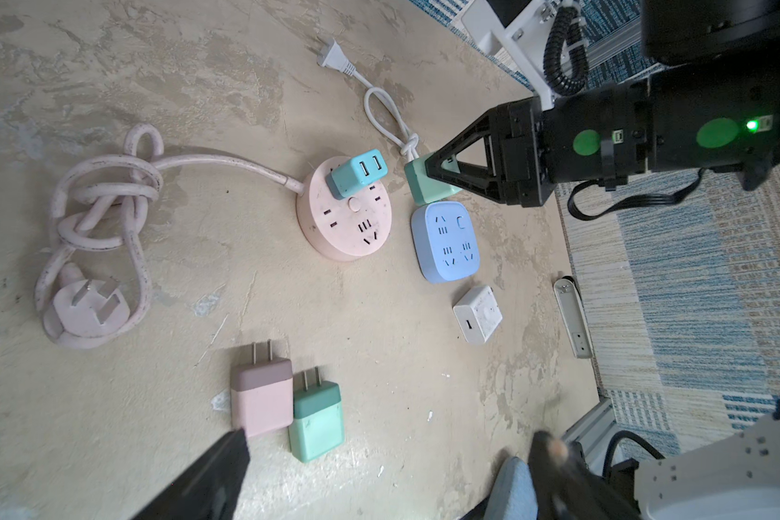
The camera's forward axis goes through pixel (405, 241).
[request] What would the camera-frame (x right, y down, z forward) coordinates of the small white cube charger be, in cm, if you shifted the origin to the gripper's fingertips?
[reply] (11.5, 4.4, 31.3)
[request] Give me the signed offset of the dusty-pink plug from the camera along each of the axes x right, y down, z forward, in cm.
[reply] (-9.5, 11.4, 22.9)
